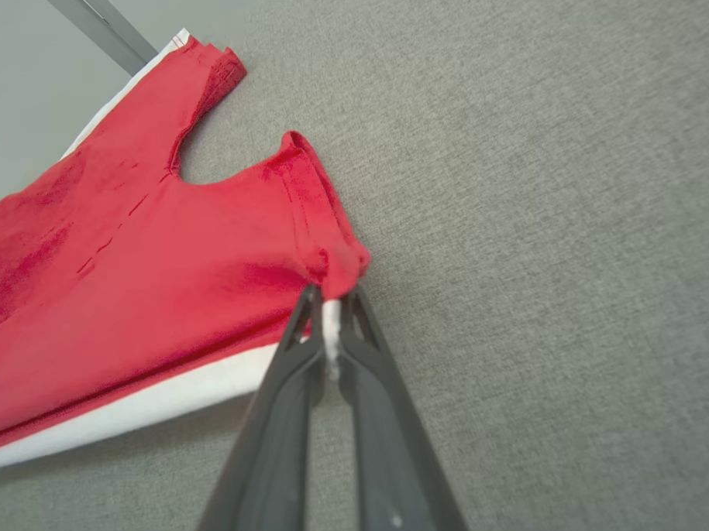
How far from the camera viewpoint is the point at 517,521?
12.1 cm

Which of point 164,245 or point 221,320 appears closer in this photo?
point 221,320

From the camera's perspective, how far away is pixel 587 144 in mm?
146

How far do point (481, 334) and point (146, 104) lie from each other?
0.927 ft

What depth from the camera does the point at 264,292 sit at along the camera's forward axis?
15.2cm

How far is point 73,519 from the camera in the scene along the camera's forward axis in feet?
0.586

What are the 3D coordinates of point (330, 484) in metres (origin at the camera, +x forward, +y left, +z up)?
(0.142, 0.009, -0.082)

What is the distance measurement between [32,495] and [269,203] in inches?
8.41

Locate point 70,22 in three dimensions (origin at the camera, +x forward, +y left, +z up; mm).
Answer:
(575, 472, 408)

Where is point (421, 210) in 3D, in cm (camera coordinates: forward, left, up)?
(16.0, -2.7, 2.3)

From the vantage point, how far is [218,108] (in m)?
0.255

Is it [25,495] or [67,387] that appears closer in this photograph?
[67,387]

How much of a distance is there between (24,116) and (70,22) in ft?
0.764

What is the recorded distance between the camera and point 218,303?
159 mm

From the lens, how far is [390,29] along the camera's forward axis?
21.6 cm

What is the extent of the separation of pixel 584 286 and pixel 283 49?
23.5 centimetres

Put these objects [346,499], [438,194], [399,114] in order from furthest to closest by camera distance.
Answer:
[399,114] → [438,194] → [346,499]

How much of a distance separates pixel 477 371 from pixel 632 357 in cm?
4.5

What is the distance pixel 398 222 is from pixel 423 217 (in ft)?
0.033

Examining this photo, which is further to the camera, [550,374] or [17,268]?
[17,268]

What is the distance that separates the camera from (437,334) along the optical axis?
0.468 feet

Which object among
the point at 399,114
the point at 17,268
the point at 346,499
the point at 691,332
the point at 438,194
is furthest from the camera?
the point at 17,268

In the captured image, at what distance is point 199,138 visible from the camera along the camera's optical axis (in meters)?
0.247
